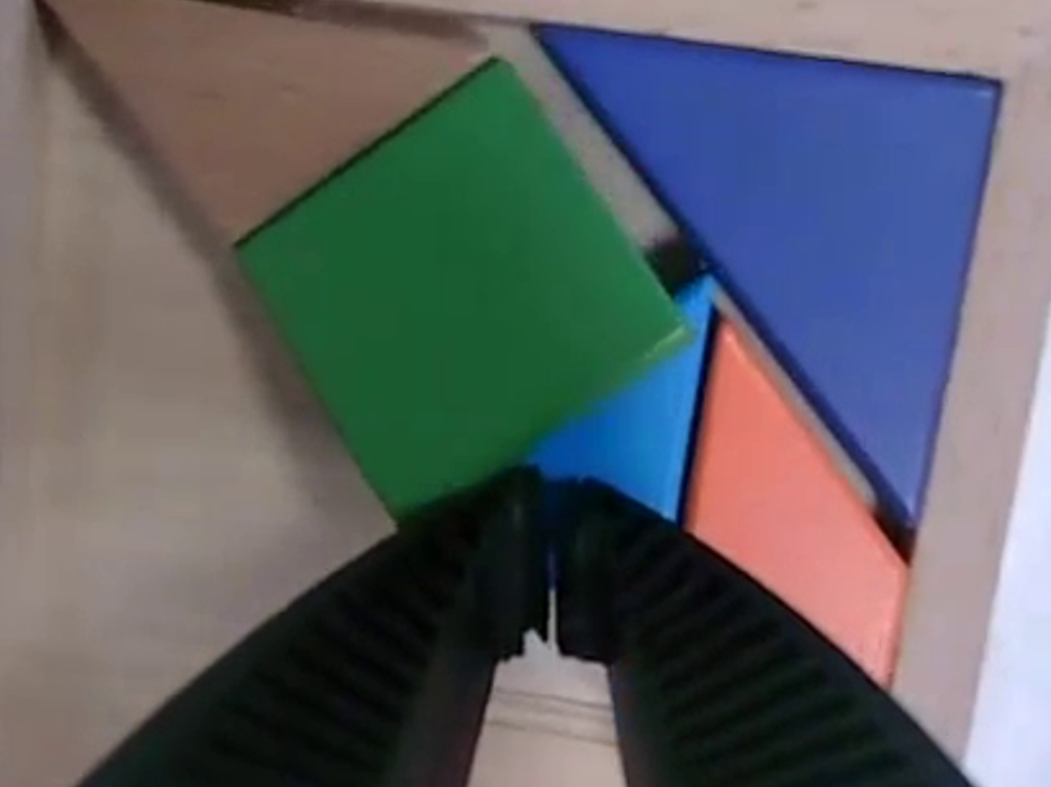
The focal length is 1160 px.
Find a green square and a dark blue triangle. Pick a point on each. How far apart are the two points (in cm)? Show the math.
Green square: pixel (461, 284), depth ≈ 11.7 cm
Dark blue triangle: pixel (821, 209), depth ≈ 11.7 cm
Offset across the image ≈ 3.7 cm
Depth offset = 11.7 − 11.7 = 0.0 cm
Distance = √(offset across the image² + depth offset²) = √(3.7² + 0.0²) = 3.7 cm
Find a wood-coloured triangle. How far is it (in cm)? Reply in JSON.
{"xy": [214, 93], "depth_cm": 11.7}
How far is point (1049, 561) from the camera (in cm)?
13.2
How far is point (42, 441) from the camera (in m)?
0.130
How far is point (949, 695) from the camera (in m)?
0.125
